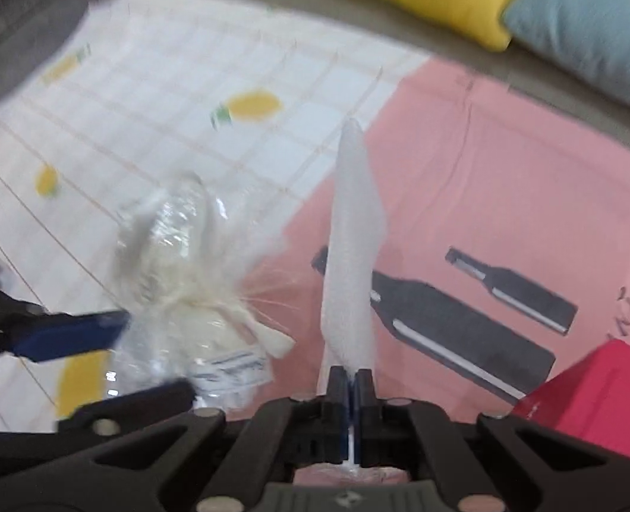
How far is pixel (x=554, y=121) from where the picture was taken (centimeters)? Use a full sentence.
=> From the lens, pixel (x=554, y=121) is about 33.8cm away.
What's the as-the-crow-flies distance from pixel (x=164, y=403) to pixel (x=403, y=135) (centimeters)? Use a full sentence.
=> In the real scene, pixel (x=164, y=403) and pixel (x=403, y=135) are separated by 28.2cm, point to point.
Is pixel (x=164, y=403) further back in the scene than pixel (x=51, y=167)? (Y/N)
=> N
Checking: how far is pixel (x=403, y=135) from my camera right now (centimeters)? Use a full sentence.
=> In this image, the depth of pixel (x=403, y=135) is roughly 35.0cm.
Is pixel (x=504, y=35) less than 80cm out from the lens? (Y/N)
=> Y
